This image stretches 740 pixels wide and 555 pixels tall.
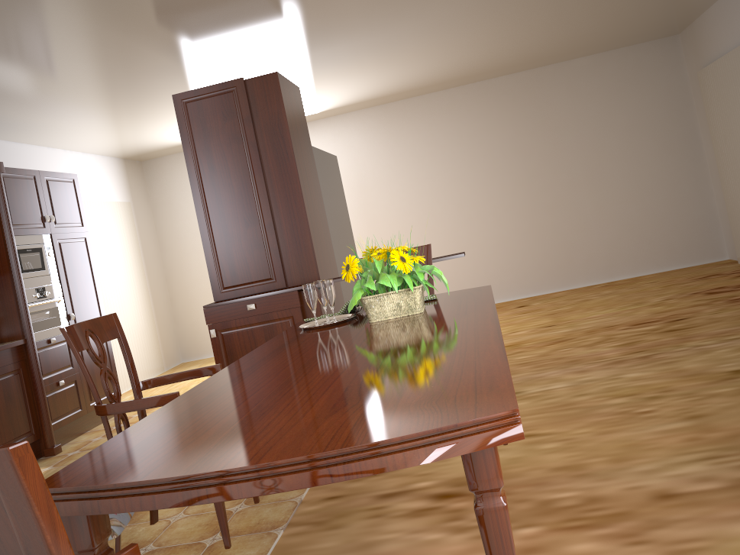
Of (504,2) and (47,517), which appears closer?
(47,517)

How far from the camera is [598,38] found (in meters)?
6.40

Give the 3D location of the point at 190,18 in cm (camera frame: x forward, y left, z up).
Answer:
(376, 103, 148)

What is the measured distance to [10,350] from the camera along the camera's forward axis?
14.9 feet

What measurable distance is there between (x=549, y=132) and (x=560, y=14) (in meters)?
2.13

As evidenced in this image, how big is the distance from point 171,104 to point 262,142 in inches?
66.1

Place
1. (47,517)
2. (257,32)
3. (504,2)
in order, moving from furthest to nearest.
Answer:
(504,2)
(257,32)
(47,517)

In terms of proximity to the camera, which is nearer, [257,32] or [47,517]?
[47,517]

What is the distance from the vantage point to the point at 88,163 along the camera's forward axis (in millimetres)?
6892

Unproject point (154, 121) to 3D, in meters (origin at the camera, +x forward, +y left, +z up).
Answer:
(6.11, 1.97, 1.43)

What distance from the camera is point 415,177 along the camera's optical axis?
7554 millimetres

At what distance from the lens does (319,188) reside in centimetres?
488

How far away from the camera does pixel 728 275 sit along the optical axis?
6108mm

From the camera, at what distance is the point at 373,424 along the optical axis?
992 millimetres

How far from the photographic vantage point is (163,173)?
8013 mm

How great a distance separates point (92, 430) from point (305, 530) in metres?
3.24

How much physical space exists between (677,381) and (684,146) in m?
4.52

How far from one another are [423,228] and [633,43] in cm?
300

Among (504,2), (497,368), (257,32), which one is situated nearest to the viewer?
(497,368)

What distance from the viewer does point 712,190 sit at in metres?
7.09

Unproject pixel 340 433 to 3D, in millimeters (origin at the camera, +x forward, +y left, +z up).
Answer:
(985, 41, -221)

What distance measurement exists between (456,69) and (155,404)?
529 centimetres

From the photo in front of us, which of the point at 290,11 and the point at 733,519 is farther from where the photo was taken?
the point at 290,11
